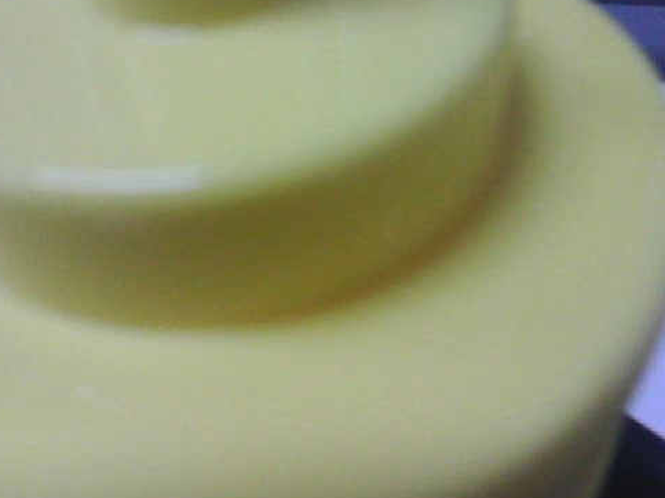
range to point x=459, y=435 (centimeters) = 6.1
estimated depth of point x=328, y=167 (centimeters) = 5.3
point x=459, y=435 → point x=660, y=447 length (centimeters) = 2.4
